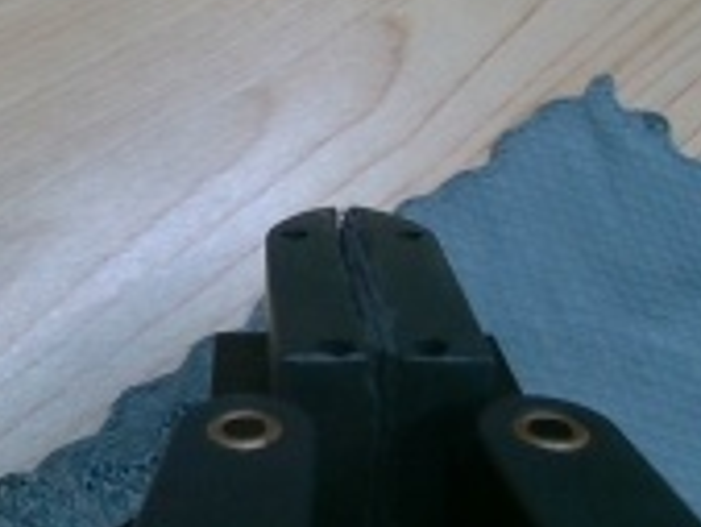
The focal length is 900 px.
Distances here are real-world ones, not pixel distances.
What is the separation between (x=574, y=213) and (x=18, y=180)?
0.09 meters

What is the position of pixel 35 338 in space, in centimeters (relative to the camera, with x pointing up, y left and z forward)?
(-1.1, 4.4, 12.3)

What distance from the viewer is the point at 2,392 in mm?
118

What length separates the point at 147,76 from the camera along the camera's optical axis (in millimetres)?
149

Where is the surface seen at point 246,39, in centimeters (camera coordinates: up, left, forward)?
(4.0, 1.9, 15.9)

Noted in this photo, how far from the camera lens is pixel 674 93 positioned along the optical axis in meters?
0.19

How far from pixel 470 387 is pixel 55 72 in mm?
95

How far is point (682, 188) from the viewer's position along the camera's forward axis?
17.3 centimetres

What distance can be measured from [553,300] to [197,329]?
0.181ft

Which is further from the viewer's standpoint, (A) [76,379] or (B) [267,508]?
(A) [76,379]

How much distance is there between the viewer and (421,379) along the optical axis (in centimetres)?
8.2

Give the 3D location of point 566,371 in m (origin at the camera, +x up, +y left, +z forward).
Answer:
(-0.015, -0.030, 0.133)

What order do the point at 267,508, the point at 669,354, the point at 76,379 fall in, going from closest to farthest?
the point at 267,508, the point at 76,379, the point at 669,354

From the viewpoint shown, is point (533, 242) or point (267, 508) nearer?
point (267, 508)

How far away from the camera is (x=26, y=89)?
0.14 meters

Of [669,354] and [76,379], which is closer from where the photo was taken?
[76,379]

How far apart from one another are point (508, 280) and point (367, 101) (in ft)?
0.14

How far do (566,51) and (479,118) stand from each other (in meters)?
0.03

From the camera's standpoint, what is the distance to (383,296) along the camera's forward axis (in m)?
0.09

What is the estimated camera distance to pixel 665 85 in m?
0.19

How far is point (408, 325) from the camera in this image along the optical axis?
8.6 cm

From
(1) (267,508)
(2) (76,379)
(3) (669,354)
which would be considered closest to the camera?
(1) (267,508)

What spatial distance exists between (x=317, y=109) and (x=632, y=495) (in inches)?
4.04
